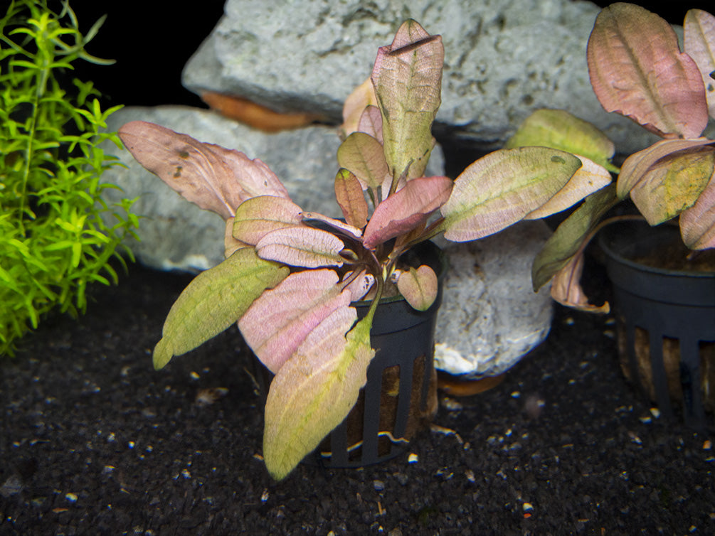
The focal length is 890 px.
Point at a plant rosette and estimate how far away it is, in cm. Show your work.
Location: (341, 256)
Opposite edges: (155, 367), (552, 148)
Size in pixels = √((552 - 155)² + (367 - 148)²) = 453 px
True size ≈ 11.0 cm
Depth = focal length · true size / size in pixels = 890 · 11.0 / 453 = 21.6 cm
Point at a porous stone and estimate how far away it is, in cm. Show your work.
Location: (205, 229)
Opposite edges: (108, 200), (440, 148)
Size in pixels = √((440 - 108)² + (200 - 148)²) = 336 px
True size ≈ 11.3 cm
Depth = focal length · true size / size in pixels = 890 · 11.3 / 336 = 29.9 cm
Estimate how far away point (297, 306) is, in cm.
21.4
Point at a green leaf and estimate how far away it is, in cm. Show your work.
Location: (316, 390)
Opposite edges: (269, 472), (372, 308)
Size in pixels = √((372 - 269)² + (472 - 308)²) = 194 px
True size ≈ 4.4 cm
Depth = focal length · true size / size in pixels = 890 · 4.4 / 194 = 20.2 cm
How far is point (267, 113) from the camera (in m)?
0.30
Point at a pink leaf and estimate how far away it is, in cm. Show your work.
Location: (200, 168)
Opposite edges: (119, 134), (286, 196)
Size in pixels = √((286 - 119)² + (196 - 134)²) = 178 px
True size ≈ 4.6 cm
Depth = focal length · true size / size in pixels = 890 · 4.6 / 178 = 23.0 cm
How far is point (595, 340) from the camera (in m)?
0.29
